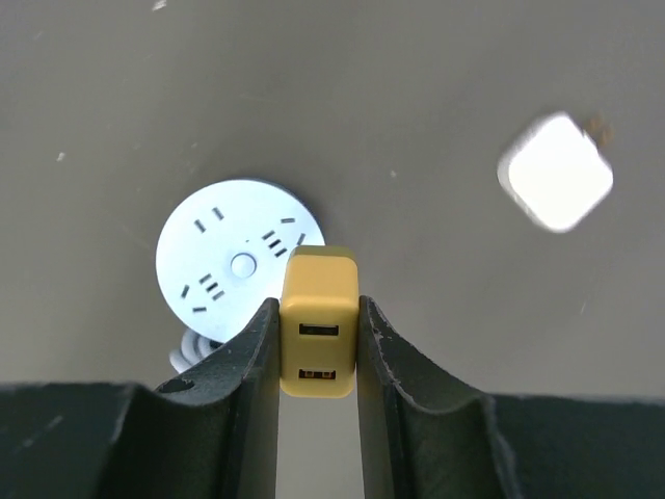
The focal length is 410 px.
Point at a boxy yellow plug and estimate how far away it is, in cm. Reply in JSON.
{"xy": [320, 338], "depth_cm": 13.0}
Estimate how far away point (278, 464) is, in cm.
31.9
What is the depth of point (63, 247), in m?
0.26
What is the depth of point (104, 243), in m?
0.26
